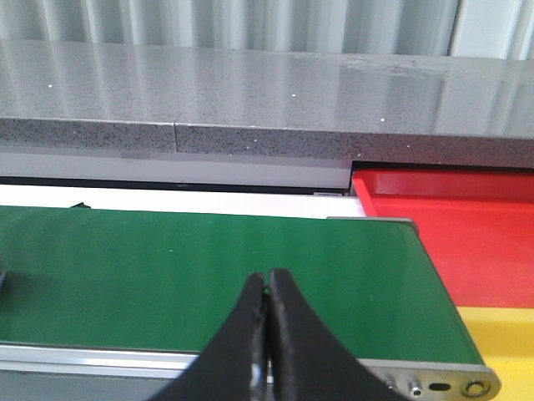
> Depth to the green conveyor belt, please.
(A) 14 centimeters
(B) 28 centimeters
(C) 4 centimeters
(D) 7 centimeters
B
> Work out how far left or right the yellow tray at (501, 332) is from the claw.
(A) 17 centimeters right
(B) 17 centimeters left
A
> Relative to the TCP, is the green conveyor belt off to the right?
(A) No
(B) Yes
A
> How much more forward travel do the fingers need to be level with the yellow tray?
(A) 34 centimeters
(B) 16 centimeters
B
